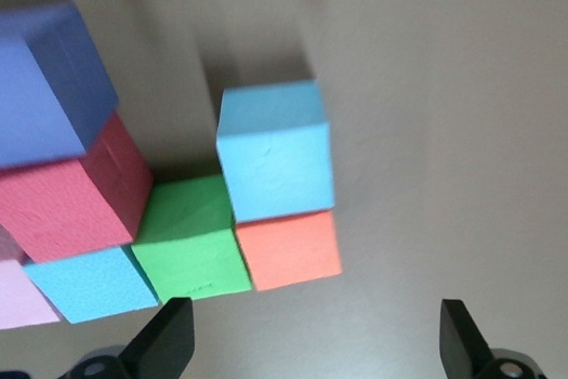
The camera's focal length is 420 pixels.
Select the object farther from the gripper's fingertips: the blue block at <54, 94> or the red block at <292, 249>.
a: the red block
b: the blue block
b
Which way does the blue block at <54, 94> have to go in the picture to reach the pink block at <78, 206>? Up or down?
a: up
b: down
b
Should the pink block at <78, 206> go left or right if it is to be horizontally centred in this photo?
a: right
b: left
a
